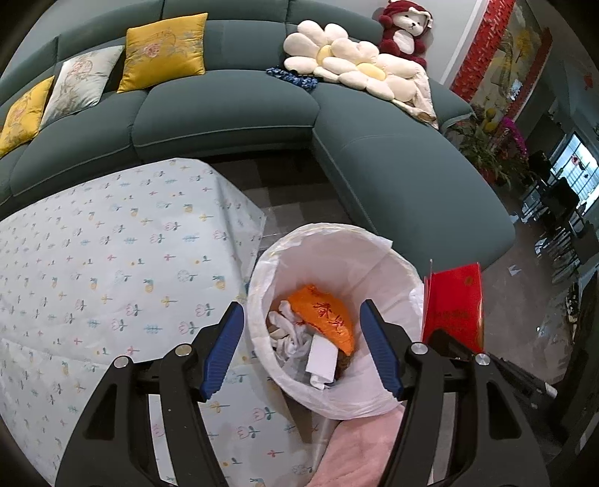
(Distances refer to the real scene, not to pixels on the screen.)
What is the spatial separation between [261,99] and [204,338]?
0.847 m

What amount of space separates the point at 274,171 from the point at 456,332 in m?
1.066

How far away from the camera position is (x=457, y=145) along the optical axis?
138.9cm

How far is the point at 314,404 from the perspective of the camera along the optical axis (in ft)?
0.607

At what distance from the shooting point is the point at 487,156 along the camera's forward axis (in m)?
1.196

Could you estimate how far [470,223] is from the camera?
0.567 metres

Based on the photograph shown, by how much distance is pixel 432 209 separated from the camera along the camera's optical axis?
546mm

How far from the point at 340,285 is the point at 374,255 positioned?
0.105 m

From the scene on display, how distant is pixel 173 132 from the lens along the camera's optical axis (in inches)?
24.40

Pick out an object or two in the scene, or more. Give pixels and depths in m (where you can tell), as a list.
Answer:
- table (93, 262)
- orange wrapper (325, 318): 0.386 m
- bin (374, 396): 0.215 m

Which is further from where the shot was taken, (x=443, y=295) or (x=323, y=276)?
(x=323, y=276)

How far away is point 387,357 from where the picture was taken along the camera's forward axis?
3.15 inches

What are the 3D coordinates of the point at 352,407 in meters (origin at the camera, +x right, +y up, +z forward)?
(0.053, -0.169, 0.189)

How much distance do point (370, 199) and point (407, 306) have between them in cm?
35.6

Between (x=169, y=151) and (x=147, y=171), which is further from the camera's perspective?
(x=169, y=151)

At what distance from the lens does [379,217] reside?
570 millimetres

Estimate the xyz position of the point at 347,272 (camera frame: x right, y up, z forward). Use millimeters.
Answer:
(84, -52, 401)

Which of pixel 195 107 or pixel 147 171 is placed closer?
pixel 147 171
